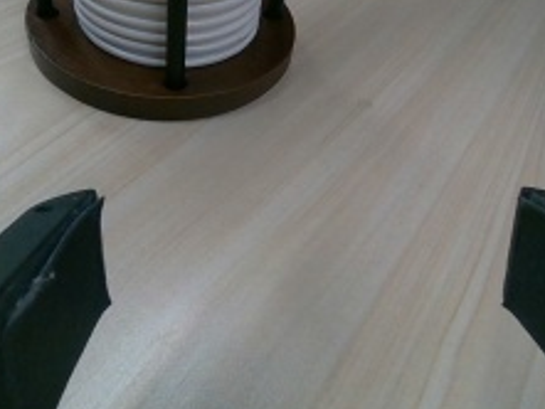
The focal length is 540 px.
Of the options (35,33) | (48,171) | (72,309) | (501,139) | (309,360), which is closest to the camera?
(72,309)

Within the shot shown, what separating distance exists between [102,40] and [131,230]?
0.077m

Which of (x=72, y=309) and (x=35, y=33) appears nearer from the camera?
(x=72, y=309)

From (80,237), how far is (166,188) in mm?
89

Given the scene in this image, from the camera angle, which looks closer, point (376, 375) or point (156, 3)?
point (376, 375)

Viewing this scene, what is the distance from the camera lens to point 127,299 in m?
0.145

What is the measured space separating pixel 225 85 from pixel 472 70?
0.414ft

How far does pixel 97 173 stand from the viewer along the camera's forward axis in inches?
6.70

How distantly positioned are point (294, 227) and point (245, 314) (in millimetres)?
35

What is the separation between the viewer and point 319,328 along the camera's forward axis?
5.89 inches

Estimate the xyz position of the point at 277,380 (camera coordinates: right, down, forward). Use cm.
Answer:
(0.1, 4.5, 13.8)

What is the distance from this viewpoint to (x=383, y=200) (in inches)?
7.30

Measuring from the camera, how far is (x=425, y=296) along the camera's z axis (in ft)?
0.535

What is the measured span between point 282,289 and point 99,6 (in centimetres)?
11.5

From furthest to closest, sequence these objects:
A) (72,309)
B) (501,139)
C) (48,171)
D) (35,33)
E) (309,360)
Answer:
(501,139), (35,33), (48,171), (309,360), (72,309)

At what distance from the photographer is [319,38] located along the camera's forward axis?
0.245 meters

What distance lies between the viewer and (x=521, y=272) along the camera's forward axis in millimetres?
91

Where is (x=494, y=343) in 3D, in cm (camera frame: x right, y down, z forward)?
(6.4, 4.0, 15.7)

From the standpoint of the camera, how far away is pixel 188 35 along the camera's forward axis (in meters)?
0.183

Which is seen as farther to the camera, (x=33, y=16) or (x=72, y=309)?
(x=33, y=16)

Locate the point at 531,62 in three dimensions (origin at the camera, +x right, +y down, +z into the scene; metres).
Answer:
(0.128, -0.070, 0.265)

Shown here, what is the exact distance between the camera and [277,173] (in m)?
0.185

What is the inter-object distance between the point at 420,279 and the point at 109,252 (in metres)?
0.094
